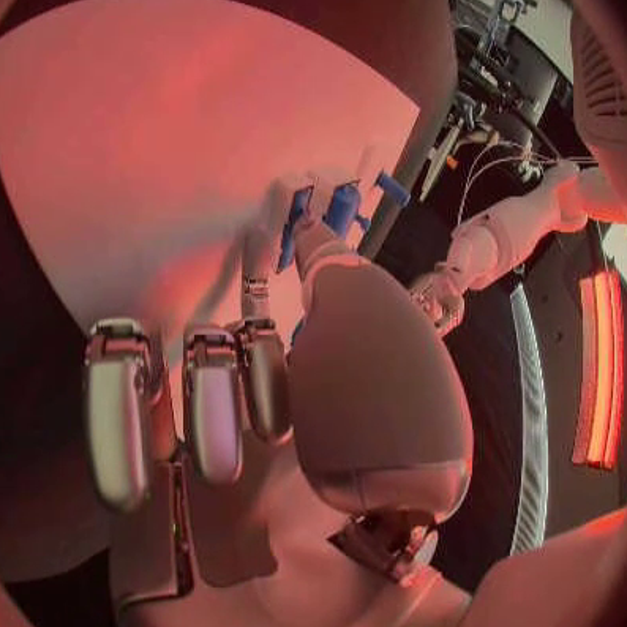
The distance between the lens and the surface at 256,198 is 0.107 m.
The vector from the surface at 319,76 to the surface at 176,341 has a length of 0.150 m.
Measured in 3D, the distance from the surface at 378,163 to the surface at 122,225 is 0.244 m.
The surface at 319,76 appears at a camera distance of 0.087 m.
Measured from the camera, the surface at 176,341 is 0.112 m away.
